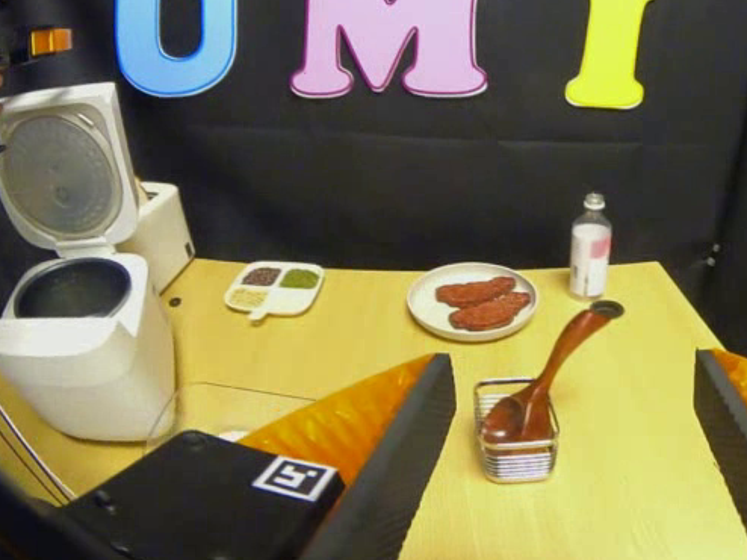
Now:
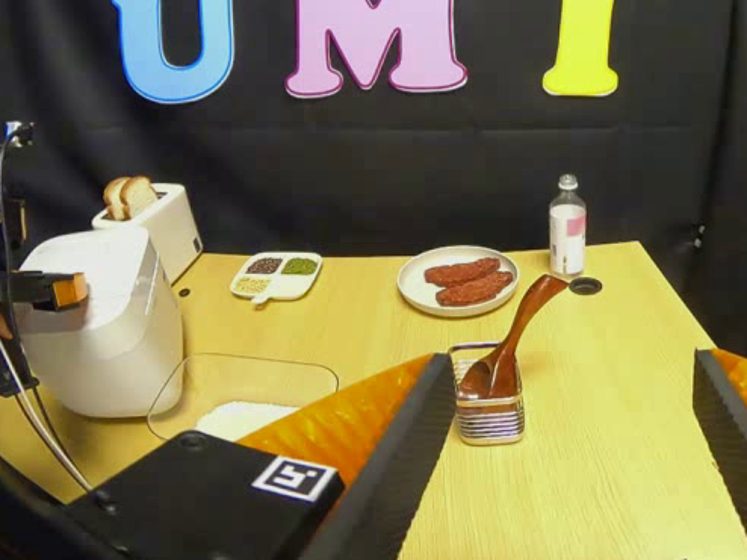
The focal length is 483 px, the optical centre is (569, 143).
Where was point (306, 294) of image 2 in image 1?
[307, 310]
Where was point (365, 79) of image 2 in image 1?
[377, 80]
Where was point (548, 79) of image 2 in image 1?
[571, 88]
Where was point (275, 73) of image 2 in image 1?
[281, 69]
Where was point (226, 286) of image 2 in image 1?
[219, 298]
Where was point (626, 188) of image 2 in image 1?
[647, 206]
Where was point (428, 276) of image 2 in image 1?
[440, 294]
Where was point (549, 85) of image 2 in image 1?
[572, 95]
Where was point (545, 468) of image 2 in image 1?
[575, 504]
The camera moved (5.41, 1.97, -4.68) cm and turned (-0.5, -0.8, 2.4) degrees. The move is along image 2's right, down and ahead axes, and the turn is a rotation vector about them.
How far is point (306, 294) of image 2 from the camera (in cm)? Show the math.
Match in image 1: (307, 310)
Lens distortion: too large to triangulate
Depth by eye ≈ 68.8 cm
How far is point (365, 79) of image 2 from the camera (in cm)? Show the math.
Match in image 1: (377, 80)
Lens distortion: too large to triangulate
Depth by eye ≈ 85.8 cm
